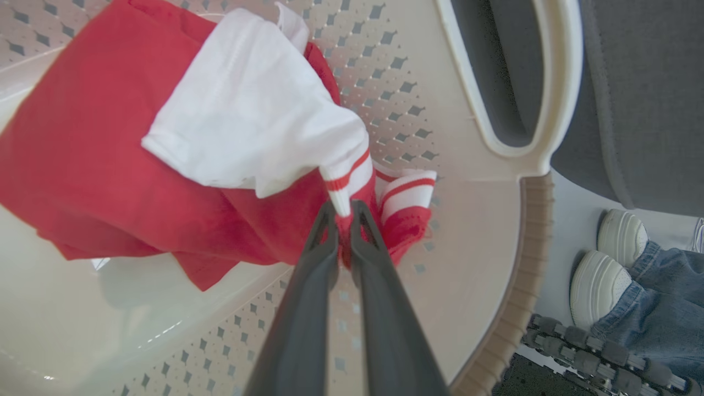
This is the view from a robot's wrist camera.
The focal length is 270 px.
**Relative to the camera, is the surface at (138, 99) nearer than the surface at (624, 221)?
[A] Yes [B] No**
A

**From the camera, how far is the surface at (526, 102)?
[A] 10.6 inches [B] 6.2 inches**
A

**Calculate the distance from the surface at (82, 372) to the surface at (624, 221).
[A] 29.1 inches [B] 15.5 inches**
A

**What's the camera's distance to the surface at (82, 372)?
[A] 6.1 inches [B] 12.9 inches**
A

